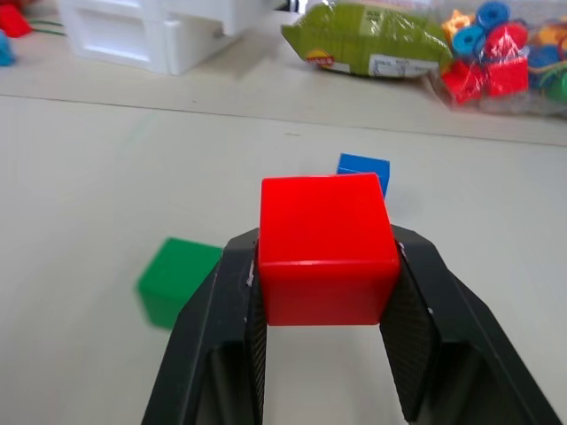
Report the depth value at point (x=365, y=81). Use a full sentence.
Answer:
The depth of point (x=365, y=81) is 40.2 cm.
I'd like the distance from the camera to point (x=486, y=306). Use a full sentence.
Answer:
Along the camera's viewing axis, point (x=486, y=306) is 6.2 cm out.
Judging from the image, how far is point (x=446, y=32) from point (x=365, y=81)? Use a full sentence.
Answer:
From point (x=446, y=32) to point (x=365, y=81) it is 9.6 cm.
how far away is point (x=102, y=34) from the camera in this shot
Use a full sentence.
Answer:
The depth of point (x=102, y=34) is 38.7 cm.
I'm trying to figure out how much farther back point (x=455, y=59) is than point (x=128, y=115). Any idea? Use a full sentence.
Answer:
The difference in camera distance, point (x=455, y=59) minus point (x=128, y=115), is 5.4 cm.
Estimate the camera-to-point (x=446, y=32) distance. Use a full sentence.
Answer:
Point (x=446, y=32) appears at a camera distance of 36.5 cm.
